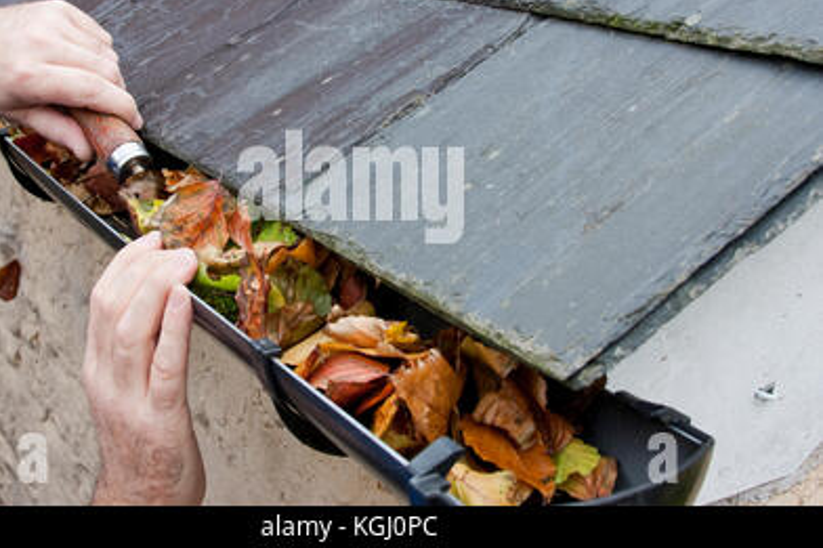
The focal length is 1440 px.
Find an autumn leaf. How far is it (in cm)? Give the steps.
Location: (374, 336)
Opposite edges: (326, 330), (420, 345)
Span in the image = sqrt((420 - 326)^2 + (345 - 330)^2) = 95 px
Real span: about 6.2 cm
Distance = focal length * real span / span in the image = 1440 * 6.2 / 95 = 94.0 cm
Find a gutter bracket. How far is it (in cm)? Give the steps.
Location: (284, 406)
Opposite edges: (252, 341), (326, 454)
Span in the image = sqrt((326 - 252)^2 + (454 - 341)^2) = 135 px
Real span: about 9.2 cm
Distance = focal length * real span / span in the image = 1440 * 9.2 / 135 = 98.1 cm
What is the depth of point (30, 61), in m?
1.101
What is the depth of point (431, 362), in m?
0.890
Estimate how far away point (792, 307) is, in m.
1.000
